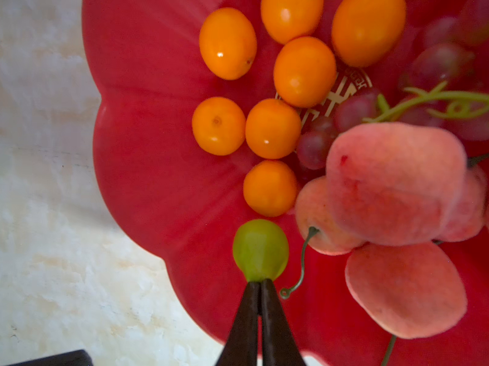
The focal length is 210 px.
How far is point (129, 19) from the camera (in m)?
0.11
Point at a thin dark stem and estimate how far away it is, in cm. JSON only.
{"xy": [286, 291], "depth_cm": 10.9}
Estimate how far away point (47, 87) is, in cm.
18.4
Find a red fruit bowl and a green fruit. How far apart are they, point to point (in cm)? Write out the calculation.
Red fruit bowl: pixel (172, 188), depth ≈ 12.9 cm
Green fruit: pixel (261, 245), depth ≈ 10.1 cm
Difference across the image ≈ 6.1 cm
Depth difference = 12.9 - 10.1 = 2.8 cm
Total distance = √(difference across the image² + depth difference²) = √(6.1² + 2.8²) = 6.7 cm
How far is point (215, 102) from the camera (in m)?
0.12
